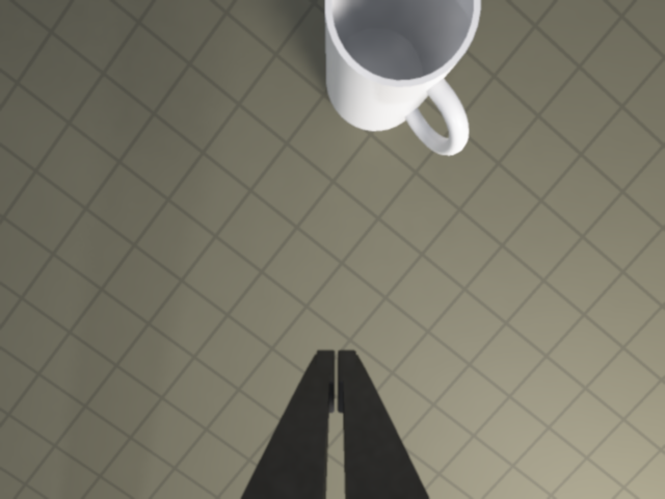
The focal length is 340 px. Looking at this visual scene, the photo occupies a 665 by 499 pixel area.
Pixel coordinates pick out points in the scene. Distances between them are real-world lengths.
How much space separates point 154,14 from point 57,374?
0.909 ft

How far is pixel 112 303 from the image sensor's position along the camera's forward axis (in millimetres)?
256

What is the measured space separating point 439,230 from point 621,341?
0.171 meters

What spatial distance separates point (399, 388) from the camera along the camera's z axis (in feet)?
0.875

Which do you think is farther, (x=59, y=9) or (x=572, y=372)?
(x=572, y=372)

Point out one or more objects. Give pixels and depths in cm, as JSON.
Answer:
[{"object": "mug", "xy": [398, 55], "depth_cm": 23.3}]

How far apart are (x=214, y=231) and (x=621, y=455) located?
1.226 feet

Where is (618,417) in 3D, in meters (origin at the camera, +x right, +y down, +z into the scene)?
(0.231, 0.136, 0.272)

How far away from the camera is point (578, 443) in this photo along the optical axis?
27.4 cm

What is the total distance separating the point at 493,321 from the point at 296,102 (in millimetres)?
221

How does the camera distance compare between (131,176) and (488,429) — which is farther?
(488,429)

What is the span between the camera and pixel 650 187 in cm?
25.0

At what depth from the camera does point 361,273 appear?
0.255 metres

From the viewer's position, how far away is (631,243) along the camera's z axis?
25.5 centimetres

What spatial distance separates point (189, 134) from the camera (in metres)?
0.242

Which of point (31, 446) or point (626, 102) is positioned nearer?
point (626, 102)

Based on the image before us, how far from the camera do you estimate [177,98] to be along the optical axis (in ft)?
0.783

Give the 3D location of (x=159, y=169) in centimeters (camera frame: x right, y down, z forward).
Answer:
(-12.6, -5.8, 24.5)
